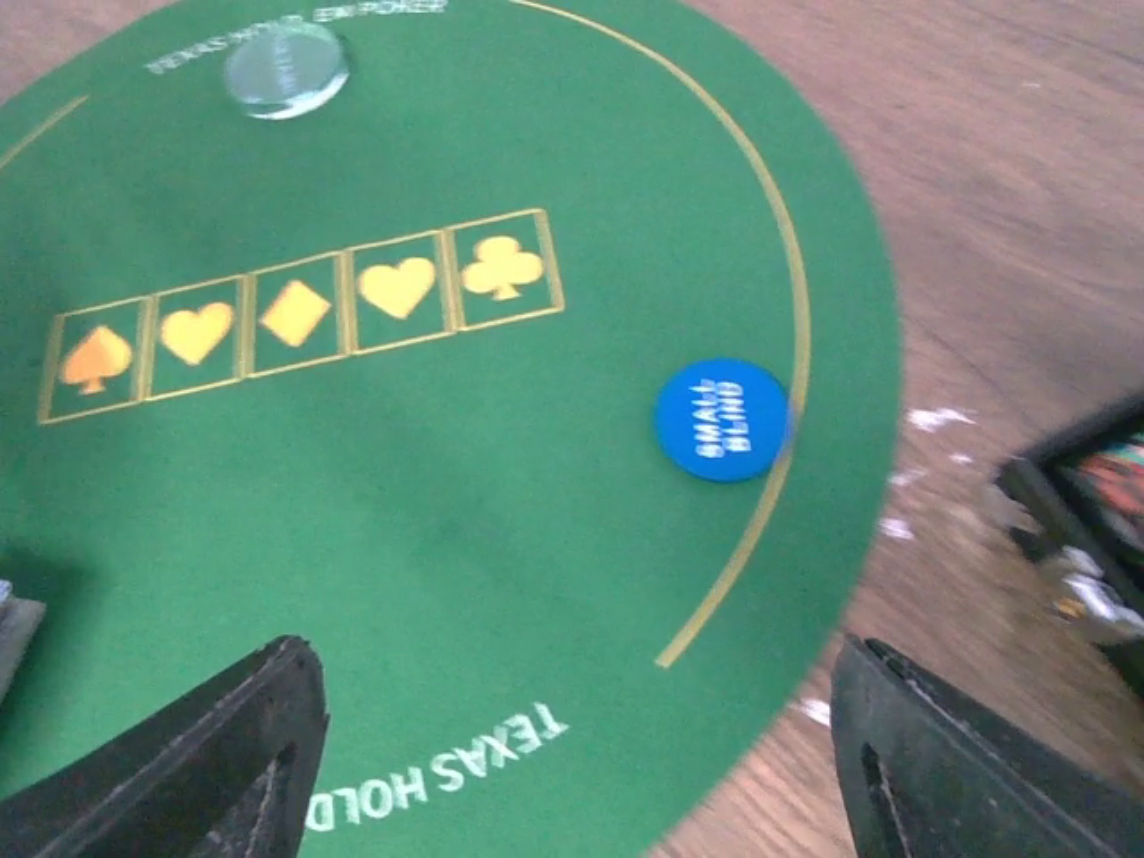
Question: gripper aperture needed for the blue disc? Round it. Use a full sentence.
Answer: The breadth of the blue disc is about 5 cm.

